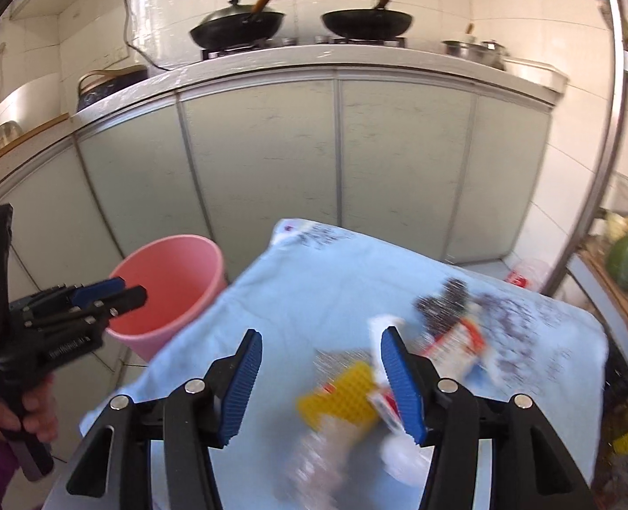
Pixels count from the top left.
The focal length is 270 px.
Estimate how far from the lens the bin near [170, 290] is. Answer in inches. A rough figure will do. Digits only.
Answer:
19
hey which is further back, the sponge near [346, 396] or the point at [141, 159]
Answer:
point at [141, 159]
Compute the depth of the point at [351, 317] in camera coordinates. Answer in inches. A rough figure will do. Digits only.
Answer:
12
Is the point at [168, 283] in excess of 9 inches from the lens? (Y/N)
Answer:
Y
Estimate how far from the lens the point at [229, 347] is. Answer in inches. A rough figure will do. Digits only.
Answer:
11
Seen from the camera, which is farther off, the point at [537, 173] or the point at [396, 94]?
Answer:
point at [537, 173]
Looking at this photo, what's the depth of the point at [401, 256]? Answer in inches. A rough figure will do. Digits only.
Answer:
14
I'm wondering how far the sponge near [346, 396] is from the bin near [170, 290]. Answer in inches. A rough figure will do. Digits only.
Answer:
16
